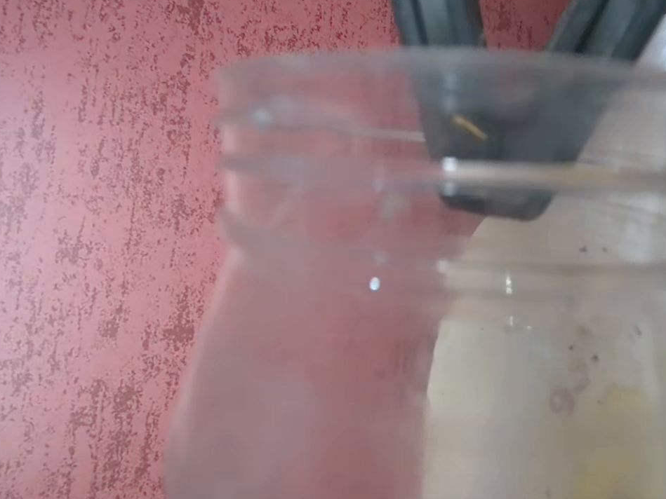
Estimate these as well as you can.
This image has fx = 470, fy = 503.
- Please report the distance between the lens and point (14, 310).
[A] 0.796 metres
[B] 0.427 metres
- B
- Please report the distance between the lens and point (5, 102).
[A] 0.207 metres
[B] 0.644 metres
[C] 0.441 metres
[D] 0.302 metres
- C
- Please report the distance between the lens and point (35, 107).
[A] 0.152 metres
[B] 0.447 metres
[C] 0.218 metres
[D] 0.312 metres
- B
- Please report the distance between the lens and point (101, 16).
[A] 0.256 metres
[B] 0.467 metres
- B
